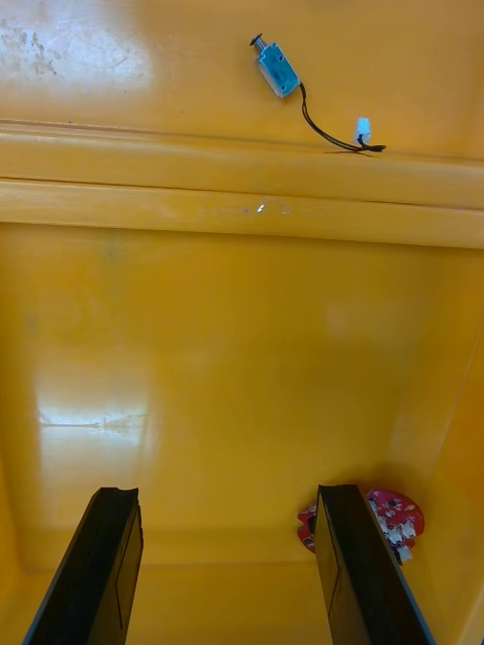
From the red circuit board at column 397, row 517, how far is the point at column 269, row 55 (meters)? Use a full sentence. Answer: From the red circuit board at column 397, row 517 to the point at column 269, row 55 it is 0.301 m.
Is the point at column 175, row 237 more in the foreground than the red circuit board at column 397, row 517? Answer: yes
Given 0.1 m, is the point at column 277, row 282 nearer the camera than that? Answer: no
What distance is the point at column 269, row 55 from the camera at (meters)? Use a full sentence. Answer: The range from the camera to the point at column 269, row 55 is 0.172 m.
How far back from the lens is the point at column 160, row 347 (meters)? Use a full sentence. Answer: The point at column 160, row 347 has a depth from the camera of 0.235 m.
